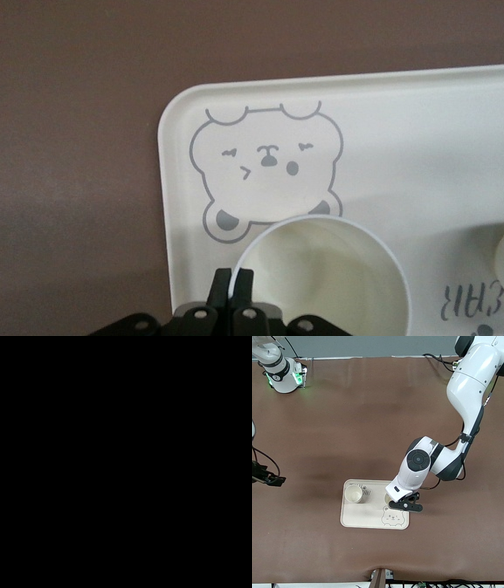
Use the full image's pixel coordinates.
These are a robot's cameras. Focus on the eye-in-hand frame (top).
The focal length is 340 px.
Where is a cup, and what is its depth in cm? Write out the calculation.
Position in the image: (326, 283)
Edges: (248, 250), (408, 302)
Size in pixels = √((408 − 248)² + (302 − 250)²) = 168 px
Real size ≈ 9.7 cm
Depth = focal length × real size / size in pixels = 340 × 9.7 / 168 = 19.6 cm
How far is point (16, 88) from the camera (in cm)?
22.3
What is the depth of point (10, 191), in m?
0.220
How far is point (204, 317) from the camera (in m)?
0.118
